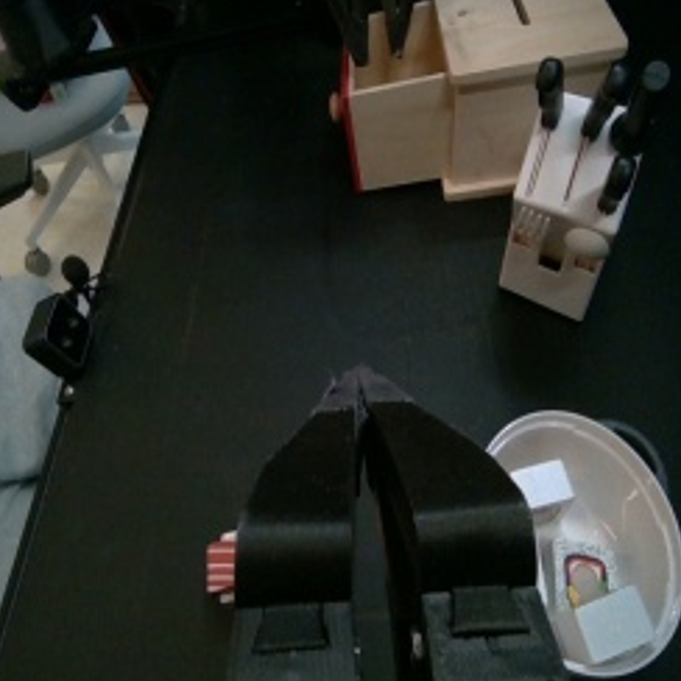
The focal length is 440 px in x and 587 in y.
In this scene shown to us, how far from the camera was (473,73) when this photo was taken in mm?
383

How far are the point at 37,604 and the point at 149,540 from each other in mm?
87

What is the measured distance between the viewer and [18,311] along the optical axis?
1.987 feet

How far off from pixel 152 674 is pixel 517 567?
1.019 feet

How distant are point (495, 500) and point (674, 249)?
0.451 metres

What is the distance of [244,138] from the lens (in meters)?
0.581

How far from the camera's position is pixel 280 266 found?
0.463m

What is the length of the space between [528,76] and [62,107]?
1267mm

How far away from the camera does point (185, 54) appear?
0.707 m

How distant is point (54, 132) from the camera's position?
46.62 inches

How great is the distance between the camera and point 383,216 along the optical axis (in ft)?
1.573

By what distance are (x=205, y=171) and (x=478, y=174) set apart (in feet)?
1.095

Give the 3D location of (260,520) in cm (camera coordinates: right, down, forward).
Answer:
(-1.3, 2.3, 7.4)

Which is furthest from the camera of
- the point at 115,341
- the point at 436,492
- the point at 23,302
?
the point at 23,302

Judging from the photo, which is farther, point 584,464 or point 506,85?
point 506,85

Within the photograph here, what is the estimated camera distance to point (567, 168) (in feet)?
1.042

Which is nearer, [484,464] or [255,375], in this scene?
[484,464]

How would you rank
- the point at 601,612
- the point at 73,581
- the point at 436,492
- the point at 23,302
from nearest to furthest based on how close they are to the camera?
the point at 436,492, the point at 601,612, the point at 73,581, the point at 23,302

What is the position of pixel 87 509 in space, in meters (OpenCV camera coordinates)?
(-0.208, 0.105, 0.359)

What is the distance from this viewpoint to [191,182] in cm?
54.9

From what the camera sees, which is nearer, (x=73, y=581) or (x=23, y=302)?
(x=73, y=581)

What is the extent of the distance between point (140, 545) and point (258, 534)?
0.317 m

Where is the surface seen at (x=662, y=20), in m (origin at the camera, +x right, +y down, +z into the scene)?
(0.438, -0.325, 0.589)
